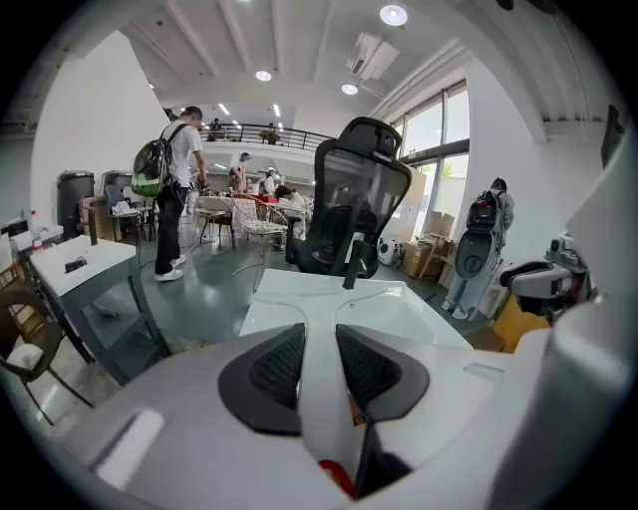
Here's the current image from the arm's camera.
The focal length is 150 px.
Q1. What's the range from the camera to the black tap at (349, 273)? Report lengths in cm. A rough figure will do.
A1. The black tap at (349, 273) sits about 51 cm away.

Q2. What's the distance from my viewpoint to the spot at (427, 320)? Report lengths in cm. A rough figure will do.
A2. 41 cm or so.

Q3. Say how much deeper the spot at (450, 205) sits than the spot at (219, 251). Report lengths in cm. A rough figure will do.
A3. Roughly 60 cm farther from the camera.

